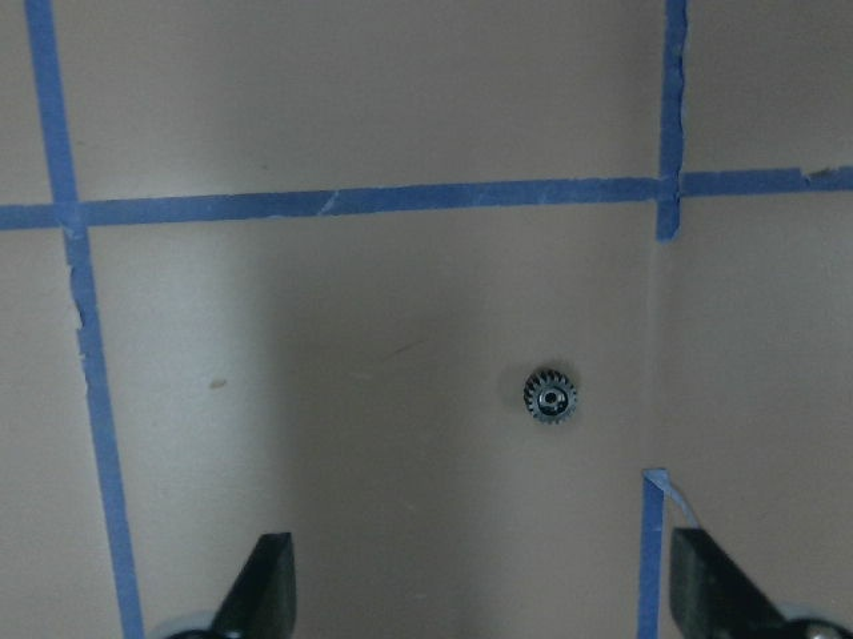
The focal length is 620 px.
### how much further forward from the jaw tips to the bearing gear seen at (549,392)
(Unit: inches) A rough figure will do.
Around 4 in

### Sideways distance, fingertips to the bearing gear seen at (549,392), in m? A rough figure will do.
Right: 0.04 m

